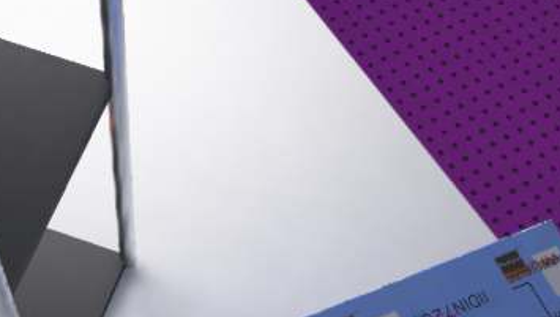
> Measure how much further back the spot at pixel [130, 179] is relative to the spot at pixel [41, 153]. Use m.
Around 0.134 m, I think.
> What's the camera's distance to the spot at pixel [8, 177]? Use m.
Around 0.544 m.
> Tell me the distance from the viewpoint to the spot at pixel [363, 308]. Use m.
Somewhere near 0.493 m.
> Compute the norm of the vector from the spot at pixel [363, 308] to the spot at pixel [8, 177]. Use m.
I get 0.213 m.
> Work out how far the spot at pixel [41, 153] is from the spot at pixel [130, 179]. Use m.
That's roughly 0.138 m.
